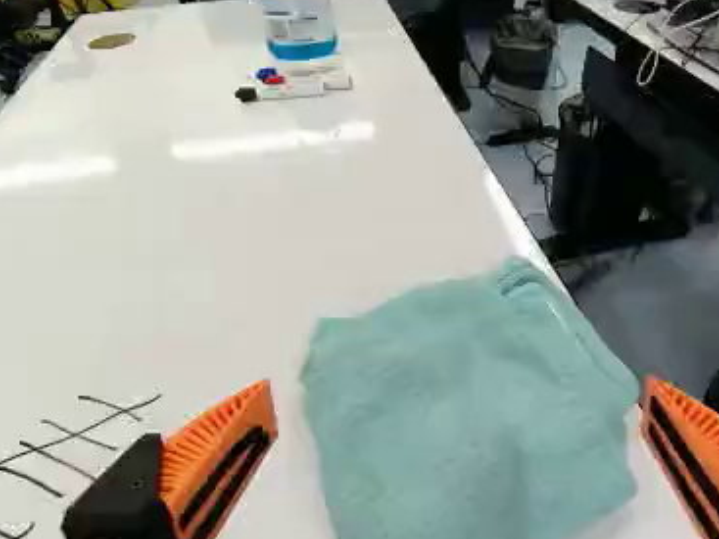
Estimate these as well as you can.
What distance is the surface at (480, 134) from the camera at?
Roughly 212.5 centimeters.
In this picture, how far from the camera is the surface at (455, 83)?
Roughly 241.6 centimeters.
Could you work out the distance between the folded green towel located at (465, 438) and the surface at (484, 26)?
Roughly 336.2 centimeters.
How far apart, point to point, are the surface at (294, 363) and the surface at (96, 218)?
Roughly 29.2 centimeters.
